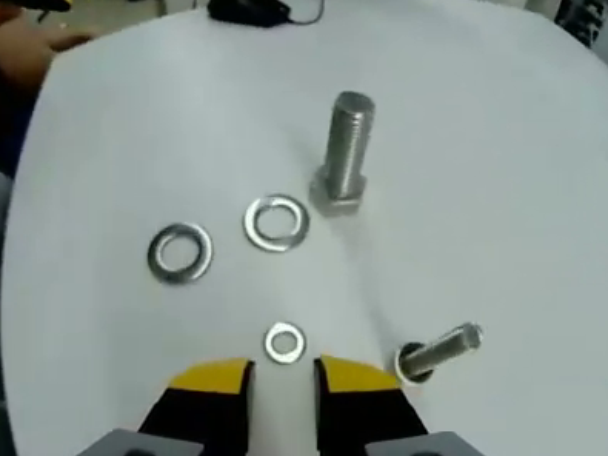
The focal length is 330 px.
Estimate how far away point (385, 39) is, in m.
0.32
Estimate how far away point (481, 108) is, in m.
0.24
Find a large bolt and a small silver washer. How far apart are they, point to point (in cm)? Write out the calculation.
Large bolt: at (340, 182), depth: about 16.8 cm
Small silver washer: at (268, 202), depth: about 18.6 cm
Gap across the image: about 3.9 cm
Depth gap = 18.6 - 16.8 = 1.8 cm
Straight-line distance = sqrt(gap across the image^2 + depth gap^2) = sqrt(3.9^2 + 1.8^2) = 4.3 cm
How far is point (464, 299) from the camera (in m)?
0.15
